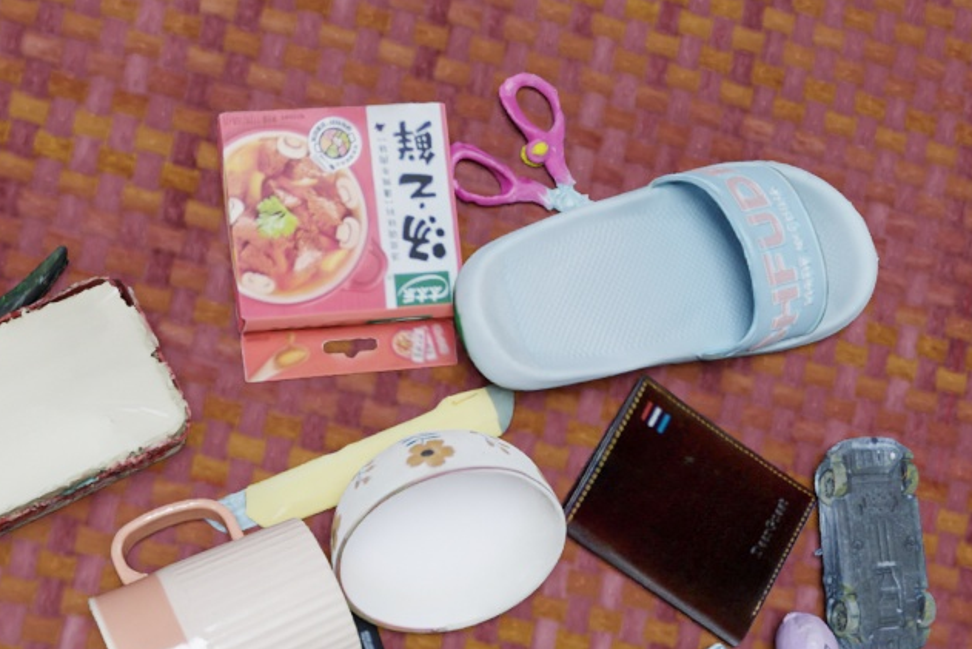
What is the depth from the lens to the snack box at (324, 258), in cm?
70.6
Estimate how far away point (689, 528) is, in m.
0.740
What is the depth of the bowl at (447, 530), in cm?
69.0
